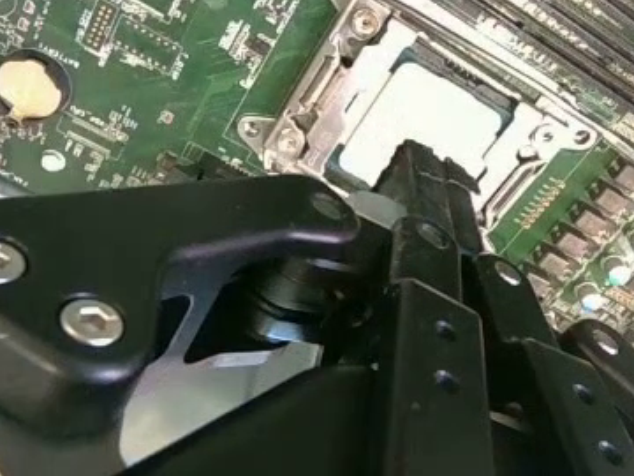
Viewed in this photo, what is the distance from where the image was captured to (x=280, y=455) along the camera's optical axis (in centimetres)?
7.1

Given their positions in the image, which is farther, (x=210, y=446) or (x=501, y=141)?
(x=501, y=141)

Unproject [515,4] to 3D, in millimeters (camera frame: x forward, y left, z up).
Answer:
(202, -59, 70)

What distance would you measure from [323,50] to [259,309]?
125 millimetres

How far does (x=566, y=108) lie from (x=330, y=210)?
139mm

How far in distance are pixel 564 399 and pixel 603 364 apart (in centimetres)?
2.5

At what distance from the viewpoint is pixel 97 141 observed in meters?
0.24

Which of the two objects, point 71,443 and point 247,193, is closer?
point 71,443

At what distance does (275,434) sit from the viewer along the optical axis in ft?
0.24

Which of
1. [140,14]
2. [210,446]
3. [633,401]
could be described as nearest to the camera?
[210,446]

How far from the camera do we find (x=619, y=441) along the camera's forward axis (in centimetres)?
8.3

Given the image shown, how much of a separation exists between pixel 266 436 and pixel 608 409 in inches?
1.79

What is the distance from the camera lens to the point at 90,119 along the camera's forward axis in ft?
0.77

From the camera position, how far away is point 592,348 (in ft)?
0.36

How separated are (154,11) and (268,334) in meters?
0.14

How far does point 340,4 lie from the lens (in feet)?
0.68

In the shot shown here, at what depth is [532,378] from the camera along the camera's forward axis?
0.09 metres

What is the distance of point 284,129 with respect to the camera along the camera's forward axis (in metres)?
0.23

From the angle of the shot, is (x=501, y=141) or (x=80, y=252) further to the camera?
(x=501, y=141)

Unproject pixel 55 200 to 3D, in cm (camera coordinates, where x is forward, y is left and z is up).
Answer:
(8.5, 3.1, 0.5)

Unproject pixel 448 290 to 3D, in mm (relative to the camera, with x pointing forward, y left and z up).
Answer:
(107, -20, -8)

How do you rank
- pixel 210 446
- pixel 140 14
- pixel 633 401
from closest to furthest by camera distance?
pixel 210 446 → pixel 633 401 → pixel 140 14

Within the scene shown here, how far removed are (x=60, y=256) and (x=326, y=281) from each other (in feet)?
0.14
